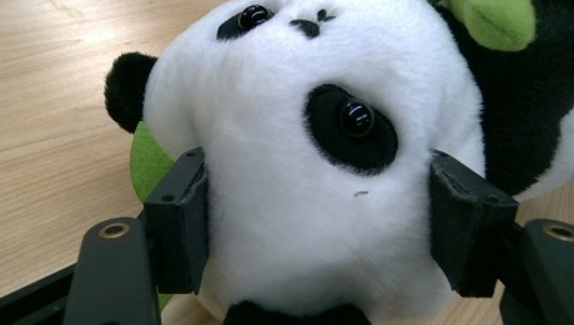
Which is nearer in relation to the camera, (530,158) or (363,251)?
(363,251)

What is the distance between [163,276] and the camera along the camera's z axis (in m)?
0.072

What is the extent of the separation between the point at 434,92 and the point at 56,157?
0.167 meters

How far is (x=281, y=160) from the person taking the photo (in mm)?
89

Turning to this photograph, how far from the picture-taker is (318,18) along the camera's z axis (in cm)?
9.7

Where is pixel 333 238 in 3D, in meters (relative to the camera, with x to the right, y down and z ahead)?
(0.012, 0.021, 0.087)

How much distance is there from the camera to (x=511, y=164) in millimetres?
112

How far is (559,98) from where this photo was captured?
0.105 meters

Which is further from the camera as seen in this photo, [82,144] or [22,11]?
[22,11]

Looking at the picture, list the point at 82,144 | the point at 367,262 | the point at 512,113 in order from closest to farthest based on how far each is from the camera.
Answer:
the point at 367,262
the point at 512,113
the point at 82,144

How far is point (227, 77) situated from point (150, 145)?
0.153ft

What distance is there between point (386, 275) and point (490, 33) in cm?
8.3

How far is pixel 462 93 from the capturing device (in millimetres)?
102

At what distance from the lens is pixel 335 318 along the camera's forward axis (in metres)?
0.078

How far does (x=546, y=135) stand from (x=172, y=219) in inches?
4.74

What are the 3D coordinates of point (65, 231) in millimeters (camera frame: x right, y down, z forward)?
(-95, 30, 135)

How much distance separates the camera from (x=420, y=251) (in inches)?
3.23

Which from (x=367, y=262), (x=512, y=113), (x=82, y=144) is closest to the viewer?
(x=367, y=262)

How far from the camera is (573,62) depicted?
0.339 ft

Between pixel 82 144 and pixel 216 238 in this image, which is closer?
pixel 216 238

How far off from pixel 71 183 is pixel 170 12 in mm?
159

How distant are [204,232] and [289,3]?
0.075 meters

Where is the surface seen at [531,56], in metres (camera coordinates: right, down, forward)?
(0.078, -0.034, 0.104)
